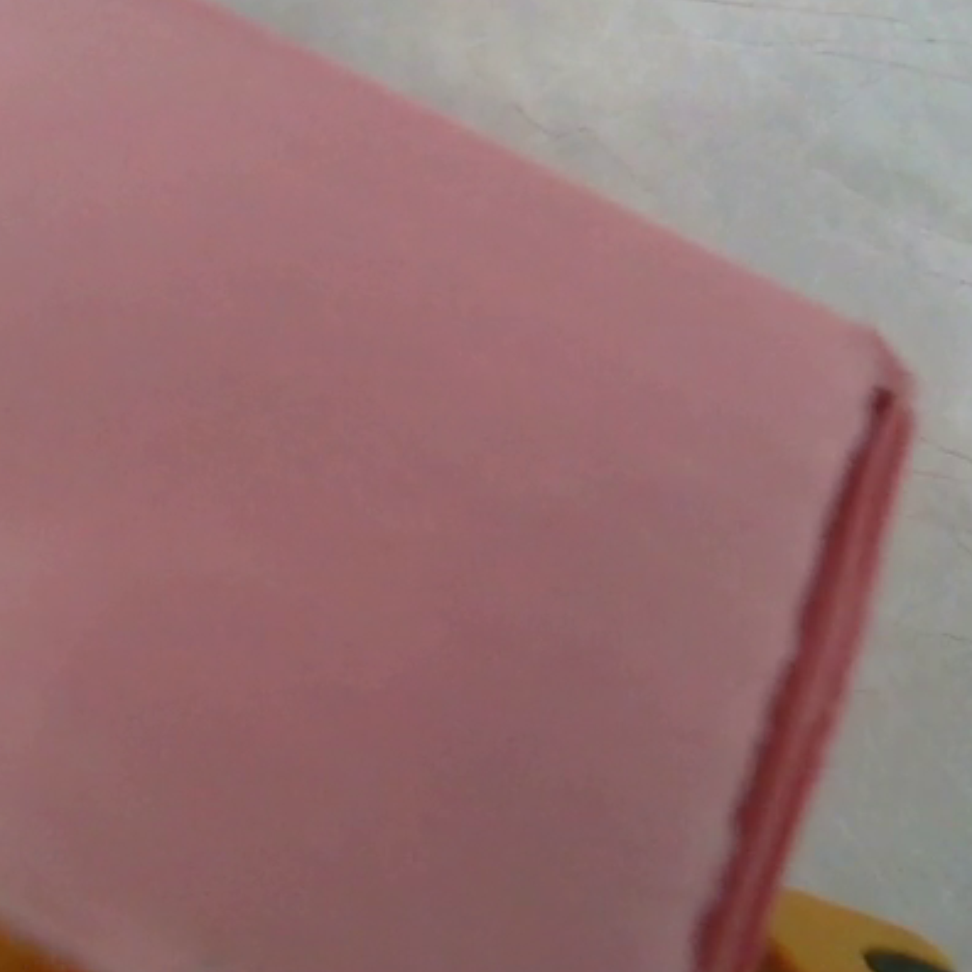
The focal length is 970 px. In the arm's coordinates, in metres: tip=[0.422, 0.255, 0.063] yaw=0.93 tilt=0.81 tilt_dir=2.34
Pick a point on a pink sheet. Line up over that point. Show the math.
Pink sheet: pixel (271, 536)
Spot straight below the gripper: (333, 854)
Error right in the picture ≈ -0.011 m
Error up in the picture ≈ 0.039 m
Picture right, in the arm's axes = (cos(yaw), sin(yaw)) = (cos(0.93), sin(0.93)) = (0.598, 0.802)
Picture up, in the arm's axes = (-sin(yaw), cos(yaw)) = (-0.802, 0.598)
Move = error right * picture right + error up * picture up = -0.011 * (0.598, 0.802) + 0.039 * (-0.802, 0.598) = (-0.038, 0.014) m
Goal = tip + move = (0.422, 0.255) + (-0.038, 0.014) = (0.384, 0.269) m
Length of the move = sqrt((-0.038)^2 + 0.014^2) = 0.040 m
Already lined up (within 0.02 m)? 0.040 >= 0.02, so no
